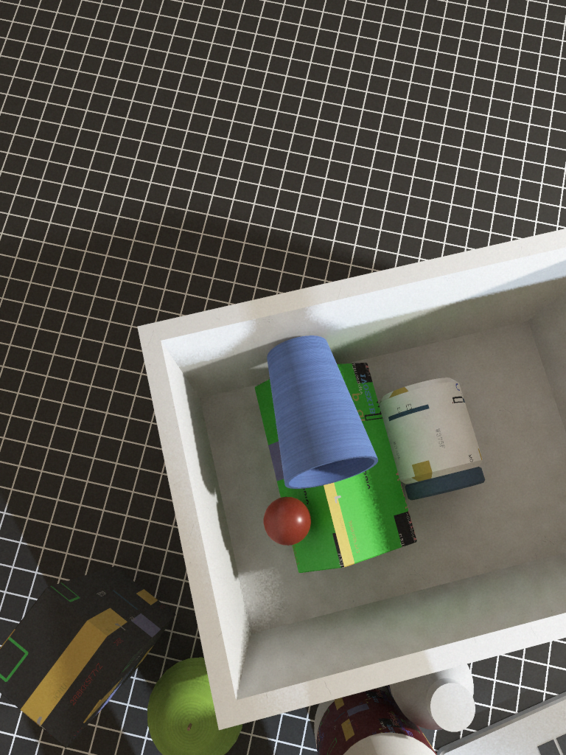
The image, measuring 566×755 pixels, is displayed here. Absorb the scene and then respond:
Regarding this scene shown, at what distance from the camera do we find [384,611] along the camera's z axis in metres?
0.541

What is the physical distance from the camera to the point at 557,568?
54.2 cm

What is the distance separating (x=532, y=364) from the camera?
0.650 meters

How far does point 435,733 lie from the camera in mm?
578

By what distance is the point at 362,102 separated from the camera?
718 millimetres

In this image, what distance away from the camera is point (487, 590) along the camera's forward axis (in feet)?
1.714

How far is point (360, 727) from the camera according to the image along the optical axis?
458 mm

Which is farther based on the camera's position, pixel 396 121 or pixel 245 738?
pixel 396 121

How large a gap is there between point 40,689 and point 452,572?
37.7cm

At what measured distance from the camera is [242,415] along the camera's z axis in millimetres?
637

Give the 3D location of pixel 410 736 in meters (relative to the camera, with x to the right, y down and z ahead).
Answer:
(0.088, 0.249, 0.436)

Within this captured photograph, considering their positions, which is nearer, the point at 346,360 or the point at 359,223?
the point at 346,360

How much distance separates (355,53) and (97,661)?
2.233ft

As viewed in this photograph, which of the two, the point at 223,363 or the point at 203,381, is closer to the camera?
the point at 223,363

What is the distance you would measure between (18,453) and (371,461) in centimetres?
36.4

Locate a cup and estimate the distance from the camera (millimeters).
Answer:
(315, 416), 462 millimeters

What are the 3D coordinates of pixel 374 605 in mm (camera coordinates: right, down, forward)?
(85, 211, 580)

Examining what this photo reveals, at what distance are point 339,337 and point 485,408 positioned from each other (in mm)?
200

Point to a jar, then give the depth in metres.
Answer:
[432,438], 0.556 metres
